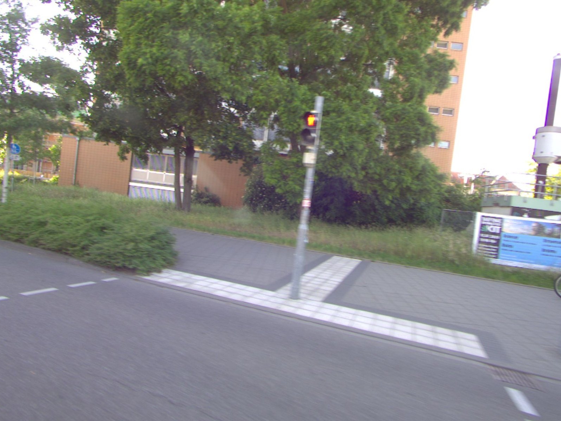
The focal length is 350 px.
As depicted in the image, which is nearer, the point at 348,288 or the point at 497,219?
the point at 348,288

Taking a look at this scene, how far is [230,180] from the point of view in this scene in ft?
92.9

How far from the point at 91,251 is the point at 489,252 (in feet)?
42.0

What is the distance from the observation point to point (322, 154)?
12388mm

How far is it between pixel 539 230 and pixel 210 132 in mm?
12154

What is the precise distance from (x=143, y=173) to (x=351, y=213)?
57.6 feet

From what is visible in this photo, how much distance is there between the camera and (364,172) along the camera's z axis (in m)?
13.6

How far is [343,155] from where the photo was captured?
12.5 m

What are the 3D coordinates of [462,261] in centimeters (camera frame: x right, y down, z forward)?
(604, 163, 1137)

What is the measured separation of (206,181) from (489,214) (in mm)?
20511

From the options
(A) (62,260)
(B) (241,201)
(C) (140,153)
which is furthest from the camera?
(B) (241,201)

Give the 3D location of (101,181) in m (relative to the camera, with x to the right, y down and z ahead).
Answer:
(-15.17, -2.33, 29.47)

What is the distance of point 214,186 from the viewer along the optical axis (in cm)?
2845

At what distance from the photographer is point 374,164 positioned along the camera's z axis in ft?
46.4

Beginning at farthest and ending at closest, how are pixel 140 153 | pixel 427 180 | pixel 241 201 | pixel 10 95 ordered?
pixel 241 201, pixel 140 153, pixel 427 180, pixel 10 95

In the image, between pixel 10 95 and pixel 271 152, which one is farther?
pixel 271 152

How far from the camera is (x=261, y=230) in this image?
14.0 metres

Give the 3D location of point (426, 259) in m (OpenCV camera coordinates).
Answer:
(4.96, 1.60, 11.70)

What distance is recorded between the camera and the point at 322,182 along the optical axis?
21.8 m

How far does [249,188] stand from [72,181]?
1594cm

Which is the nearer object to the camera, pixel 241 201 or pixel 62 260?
pixel 62 260

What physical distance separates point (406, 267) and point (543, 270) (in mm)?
4110

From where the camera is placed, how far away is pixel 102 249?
268 inches
